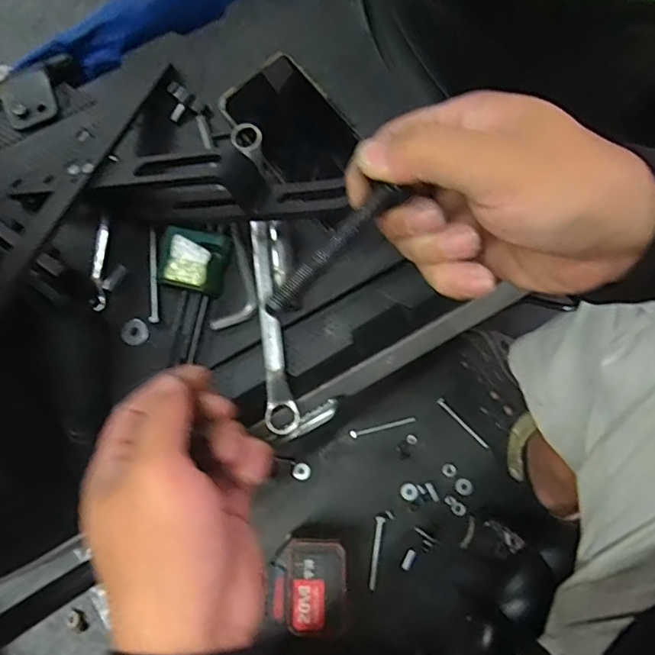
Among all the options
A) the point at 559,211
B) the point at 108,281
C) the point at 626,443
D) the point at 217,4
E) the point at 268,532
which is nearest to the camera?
the point at 559,211

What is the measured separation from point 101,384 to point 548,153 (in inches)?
15.13

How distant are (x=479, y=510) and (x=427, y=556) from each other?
0.09 meters

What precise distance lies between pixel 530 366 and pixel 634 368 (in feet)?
0.66

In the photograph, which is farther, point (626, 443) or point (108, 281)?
point (108, 281)

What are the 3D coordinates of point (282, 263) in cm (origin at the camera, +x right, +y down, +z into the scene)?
(-3.7, -5.3, 44.6)

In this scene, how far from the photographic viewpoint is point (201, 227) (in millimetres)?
447

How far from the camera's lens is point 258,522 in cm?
73.1

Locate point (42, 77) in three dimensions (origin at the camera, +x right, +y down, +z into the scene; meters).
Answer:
(-0.276, -0.242, 0.518)

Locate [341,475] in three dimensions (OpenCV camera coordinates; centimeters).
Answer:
(2.0, 21.1, 76.1)

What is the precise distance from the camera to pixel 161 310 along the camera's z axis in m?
0.46

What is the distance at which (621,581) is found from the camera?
422 millimetres

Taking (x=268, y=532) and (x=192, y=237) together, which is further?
(x=268, y=532)

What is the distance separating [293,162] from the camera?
0.46 m

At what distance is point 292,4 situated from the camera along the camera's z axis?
0.51 meters

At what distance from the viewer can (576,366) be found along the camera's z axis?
51.7 centimetres

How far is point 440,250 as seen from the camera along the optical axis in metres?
0.25

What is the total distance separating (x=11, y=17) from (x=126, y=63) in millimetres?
624

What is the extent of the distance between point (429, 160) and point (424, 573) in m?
0.64

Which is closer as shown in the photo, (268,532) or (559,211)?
(559,211)

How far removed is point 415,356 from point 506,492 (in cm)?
34.1

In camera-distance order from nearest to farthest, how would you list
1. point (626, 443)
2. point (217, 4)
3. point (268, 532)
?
point (626, 443), point (217, 4), point (268, 532)

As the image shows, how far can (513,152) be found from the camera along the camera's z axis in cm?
21.4
